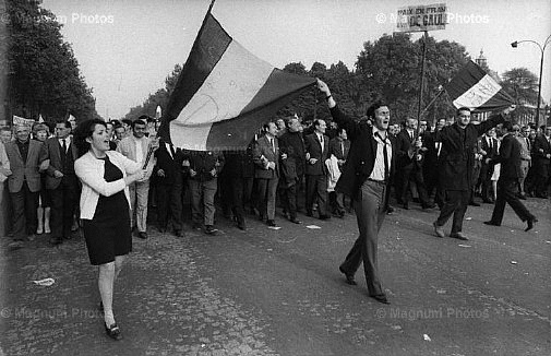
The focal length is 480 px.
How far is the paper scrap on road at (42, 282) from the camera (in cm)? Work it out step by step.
Edge pixels: (34, 284), (55, 281)
Real size: about 24.7 cm
Apparent size = sqrt((55 - 34)^2 + (284 - 281)^2) = 21 px
Distance = focal length * real size / apparent size = 480 * 24.7 / 21 = 564.6 cm
